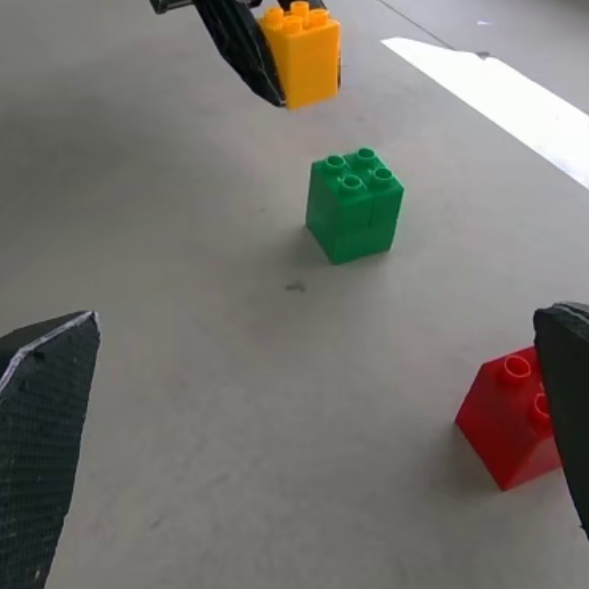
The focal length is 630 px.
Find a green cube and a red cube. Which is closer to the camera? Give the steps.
Green cube: at (354, 210), depth ≈ 26.3 cm
Red cube: at (505, 411), depth ≈ 19.9 cm
Comparison: 19.9 < 26.3
Answer: red cube
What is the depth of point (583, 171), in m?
0.334
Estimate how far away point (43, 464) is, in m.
0.078
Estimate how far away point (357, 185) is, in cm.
26.4
